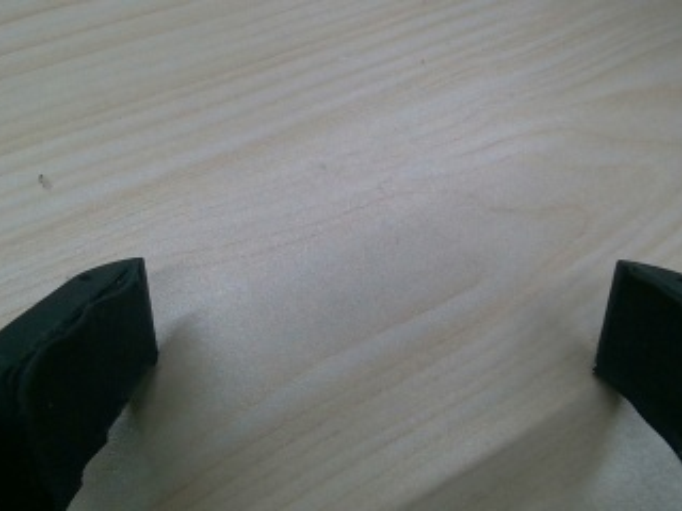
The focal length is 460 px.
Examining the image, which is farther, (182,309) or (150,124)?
(150,124)

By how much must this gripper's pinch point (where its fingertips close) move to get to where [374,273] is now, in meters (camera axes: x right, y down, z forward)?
(0.000, -0.003, -0.009)

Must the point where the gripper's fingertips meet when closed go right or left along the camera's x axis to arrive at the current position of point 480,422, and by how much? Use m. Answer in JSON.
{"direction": "right", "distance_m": 0.019}

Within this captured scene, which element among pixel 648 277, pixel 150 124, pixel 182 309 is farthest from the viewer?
pixel 150 124

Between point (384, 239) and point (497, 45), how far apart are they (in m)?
0.075

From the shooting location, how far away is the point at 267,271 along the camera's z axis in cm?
10.5

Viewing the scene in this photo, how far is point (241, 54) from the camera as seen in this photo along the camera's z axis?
13.6 centimetres

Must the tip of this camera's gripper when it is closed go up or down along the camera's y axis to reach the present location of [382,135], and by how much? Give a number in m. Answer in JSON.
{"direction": "up", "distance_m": 0.039}

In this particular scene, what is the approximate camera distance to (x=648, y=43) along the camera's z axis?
0.455 ft

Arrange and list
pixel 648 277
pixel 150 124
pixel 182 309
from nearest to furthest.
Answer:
1. pixel 648 277
2. pixel 182 309
3. pixel 150 124

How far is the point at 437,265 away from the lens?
10.6 centimetres

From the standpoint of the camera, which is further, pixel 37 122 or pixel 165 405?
pixel 37 122

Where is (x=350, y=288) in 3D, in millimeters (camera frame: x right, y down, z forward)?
(2, 7, 103)

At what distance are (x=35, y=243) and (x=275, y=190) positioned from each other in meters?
0.058

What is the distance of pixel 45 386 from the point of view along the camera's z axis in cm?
5.8

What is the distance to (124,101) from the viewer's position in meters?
0.128

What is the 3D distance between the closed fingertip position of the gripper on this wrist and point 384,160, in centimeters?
3.2

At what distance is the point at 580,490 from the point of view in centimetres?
8.6

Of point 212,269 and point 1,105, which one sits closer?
point 212,269

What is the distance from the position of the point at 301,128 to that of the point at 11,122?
0.080m

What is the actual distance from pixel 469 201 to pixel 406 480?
65mm

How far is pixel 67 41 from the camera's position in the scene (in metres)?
0.138

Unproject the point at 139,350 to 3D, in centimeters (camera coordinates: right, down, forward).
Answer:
(-3.5, 1.6, 7.9)

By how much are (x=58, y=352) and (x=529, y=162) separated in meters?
0.110

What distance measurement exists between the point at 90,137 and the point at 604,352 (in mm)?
132

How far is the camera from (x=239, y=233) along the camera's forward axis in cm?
10.9

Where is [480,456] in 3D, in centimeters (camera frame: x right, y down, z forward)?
(2.7, 3.8, 8.8)
